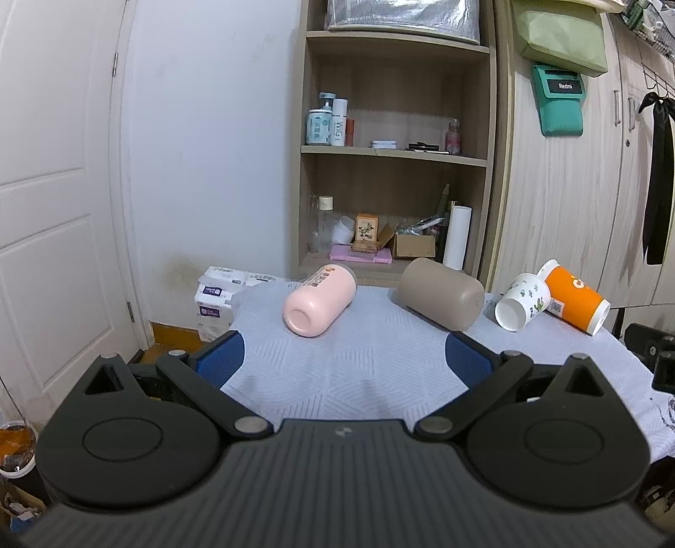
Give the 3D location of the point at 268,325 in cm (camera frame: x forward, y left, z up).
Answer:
(39.2, 9.3, -8.5)

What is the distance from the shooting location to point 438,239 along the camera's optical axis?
92.0 cm

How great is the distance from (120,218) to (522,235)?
57.72 inches

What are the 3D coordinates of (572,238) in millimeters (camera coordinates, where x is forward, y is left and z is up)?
(666, -609, 55)

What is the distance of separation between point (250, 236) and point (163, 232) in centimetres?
42.0

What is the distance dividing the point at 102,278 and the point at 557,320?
4.786 ft

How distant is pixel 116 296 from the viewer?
1.112m

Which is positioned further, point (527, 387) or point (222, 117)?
point (222, 117)

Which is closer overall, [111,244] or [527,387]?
[527,387]

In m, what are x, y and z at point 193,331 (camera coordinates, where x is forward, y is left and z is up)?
(1.361, 0.704, -0.342)

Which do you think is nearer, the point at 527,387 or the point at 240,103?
the point at 527,387

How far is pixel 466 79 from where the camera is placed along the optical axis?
793 millimetres

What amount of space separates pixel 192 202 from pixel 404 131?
2.795ft

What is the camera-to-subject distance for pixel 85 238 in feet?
2.988

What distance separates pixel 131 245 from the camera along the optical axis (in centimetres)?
120.1

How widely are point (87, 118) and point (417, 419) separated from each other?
1.348m

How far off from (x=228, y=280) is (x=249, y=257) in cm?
27.2

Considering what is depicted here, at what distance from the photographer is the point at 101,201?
977mm

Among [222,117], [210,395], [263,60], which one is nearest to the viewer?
[210,395]

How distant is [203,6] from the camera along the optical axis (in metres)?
0.878

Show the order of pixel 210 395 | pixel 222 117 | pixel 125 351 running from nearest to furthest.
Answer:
pixel 210 395
pixel 222 117
pixel 125 351

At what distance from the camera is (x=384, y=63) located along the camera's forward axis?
83.0cm

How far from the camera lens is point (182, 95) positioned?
3.346 ft
